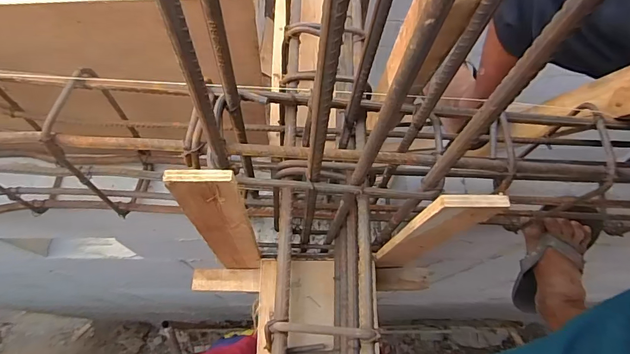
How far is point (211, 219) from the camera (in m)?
0.513
